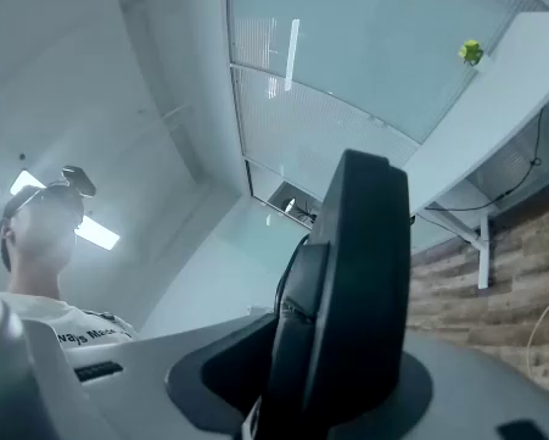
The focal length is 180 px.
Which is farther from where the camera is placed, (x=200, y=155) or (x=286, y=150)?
(x=200, y=155)

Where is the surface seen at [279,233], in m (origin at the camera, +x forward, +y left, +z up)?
(2.929, -0.075, -0.214)

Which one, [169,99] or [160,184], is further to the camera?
[160,184]

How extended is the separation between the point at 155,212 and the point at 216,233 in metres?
1.068

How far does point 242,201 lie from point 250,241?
0.718m

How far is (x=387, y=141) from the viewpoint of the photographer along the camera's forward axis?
3.457ft

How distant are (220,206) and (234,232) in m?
0.523

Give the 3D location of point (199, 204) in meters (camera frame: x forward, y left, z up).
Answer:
(3.118, 1.306, 0.277)

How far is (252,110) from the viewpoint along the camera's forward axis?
1567 millimetres

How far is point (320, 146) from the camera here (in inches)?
57.48

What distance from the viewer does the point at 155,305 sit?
8.205 feet

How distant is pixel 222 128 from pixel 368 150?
1.590m

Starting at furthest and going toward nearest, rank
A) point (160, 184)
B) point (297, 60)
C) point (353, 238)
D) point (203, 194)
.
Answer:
point (203, 194) → point (160, 184) → point (297, 60) → point (353, 238)

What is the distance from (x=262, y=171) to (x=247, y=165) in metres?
0.282

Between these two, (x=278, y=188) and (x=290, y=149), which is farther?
(x=278, y=188)

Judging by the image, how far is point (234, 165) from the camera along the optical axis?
2.495 m

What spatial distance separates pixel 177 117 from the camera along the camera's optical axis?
2245mm

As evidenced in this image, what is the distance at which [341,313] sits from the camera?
5.3 cm

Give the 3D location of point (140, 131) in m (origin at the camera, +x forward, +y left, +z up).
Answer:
(1.927, 1.656, 1.084)

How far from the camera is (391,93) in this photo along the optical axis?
0.813 metres

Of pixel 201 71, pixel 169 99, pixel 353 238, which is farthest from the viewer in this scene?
pixel 169 99

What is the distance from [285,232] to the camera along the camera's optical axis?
2938 mm

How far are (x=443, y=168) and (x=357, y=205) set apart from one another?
85.4cm
